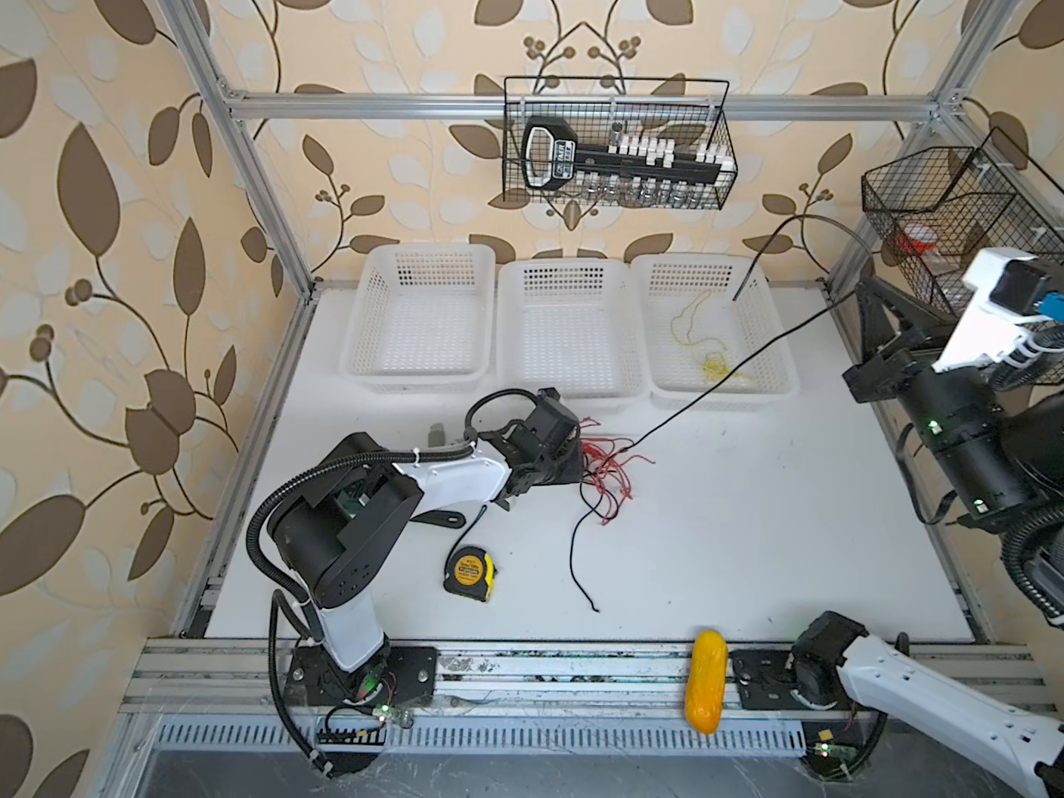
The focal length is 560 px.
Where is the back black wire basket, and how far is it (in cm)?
(569, 142), 83.4 cm
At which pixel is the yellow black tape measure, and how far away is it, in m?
(470, 572), 0.813 m
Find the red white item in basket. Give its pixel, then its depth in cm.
(919, 239), 81.4 cm
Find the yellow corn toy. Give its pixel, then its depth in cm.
(708, 662), 73.4 cm
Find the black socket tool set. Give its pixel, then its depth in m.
(553, 156), 0.856 m
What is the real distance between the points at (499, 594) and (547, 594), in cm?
7.1
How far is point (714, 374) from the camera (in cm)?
104.7
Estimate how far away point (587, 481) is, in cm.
89.3
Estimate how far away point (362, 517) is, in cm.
47.7
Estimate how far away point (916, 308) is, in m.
0.442
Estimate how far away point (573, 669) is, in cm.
76.2
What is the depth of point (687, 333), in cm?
108.6
